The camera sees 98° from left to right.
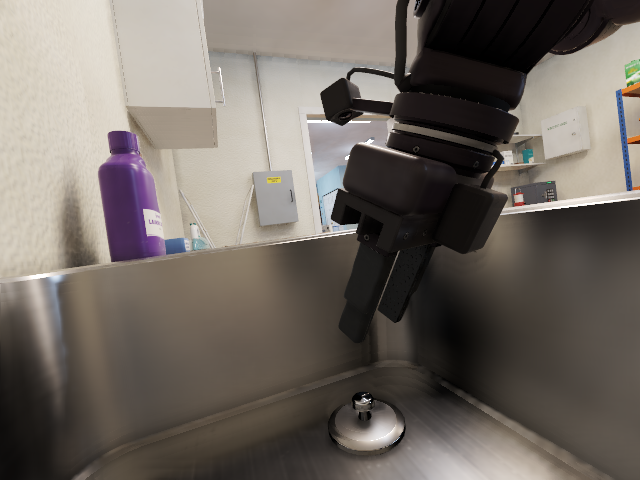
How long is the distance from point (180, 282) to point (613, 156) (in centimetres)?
412.9

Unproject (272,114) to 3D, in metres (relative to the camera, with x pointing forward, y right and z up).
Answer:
(2.512, -0.431, 1.138)

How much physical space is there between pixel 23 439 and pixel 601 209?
1.344 feet

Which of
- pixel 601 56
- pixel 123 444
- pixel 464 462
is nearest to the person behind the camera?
pixel 464 462

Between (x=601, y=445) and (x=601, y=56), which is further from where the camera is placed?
(x=601, y=56)

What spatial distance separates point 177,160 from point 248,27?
1.17 m

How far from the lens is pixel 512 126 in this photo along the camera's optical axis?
143 mm

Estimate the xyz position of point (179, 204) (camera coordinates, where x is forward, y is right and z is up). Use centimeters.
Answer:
(222.2, -112.7, 28.5)

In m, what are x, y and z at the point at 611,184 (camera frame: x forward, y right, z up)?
(2.864, 3.015, 0.574)

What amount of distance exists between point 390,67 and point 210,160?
2.13 m

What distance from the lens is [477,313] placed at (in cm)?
25.0

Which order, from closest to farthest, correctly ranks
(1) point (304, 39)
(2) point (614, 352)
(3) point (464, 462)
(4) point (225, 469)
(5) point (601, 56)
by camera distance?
1. (2) point (614, 352)
2. (3) point (464, 462)
3. (4) point (225, 469)
4. (1) point (304, 39)
5. (5) point (601, 56)

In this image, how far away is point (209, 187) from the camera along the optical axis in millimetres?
2320

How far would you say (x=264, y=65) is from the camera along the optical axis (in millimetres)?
2499

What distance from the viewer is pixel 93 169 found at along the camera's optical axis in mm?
702

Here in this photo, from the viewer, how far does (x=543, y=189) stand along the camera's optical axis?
3.20 meters

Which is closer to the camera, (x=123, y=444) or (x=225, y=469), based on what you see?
(x=225, y=469)

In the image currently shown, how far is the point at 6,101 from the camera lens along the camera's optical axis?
42.5 cm

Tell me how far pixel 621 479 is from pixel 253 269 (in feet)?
1.03

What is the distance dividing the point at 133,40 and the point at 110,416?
1.35 m

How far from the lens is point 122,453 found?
0.25 metres

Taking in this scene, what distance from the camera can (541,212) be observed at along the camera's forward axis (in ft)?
0.64

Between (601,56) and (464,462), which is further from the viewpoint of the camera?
(601,56)
